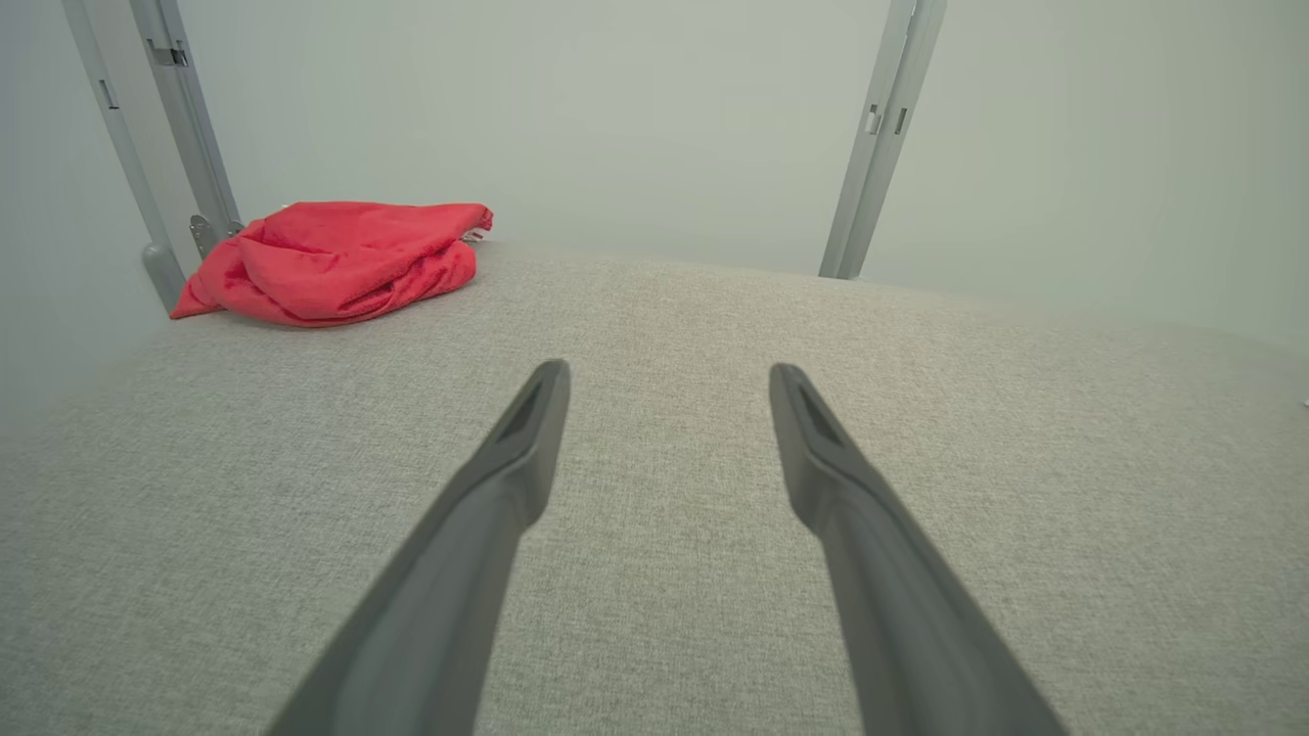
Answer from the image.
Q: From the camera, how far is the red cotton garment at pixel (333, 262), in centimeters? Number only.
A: 34.7
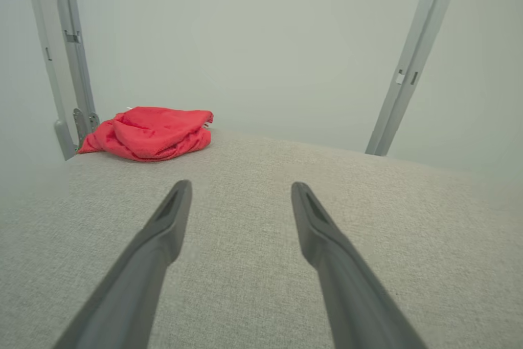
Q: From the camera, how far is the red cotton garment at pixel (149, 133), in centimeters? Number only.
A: 39.3
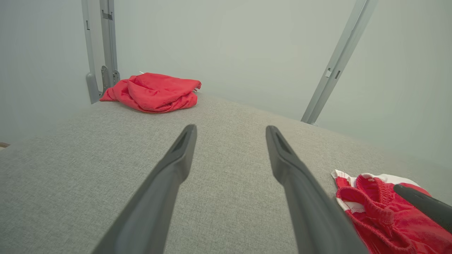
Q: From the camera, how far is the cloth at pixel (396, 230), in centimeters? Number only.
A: 19.4
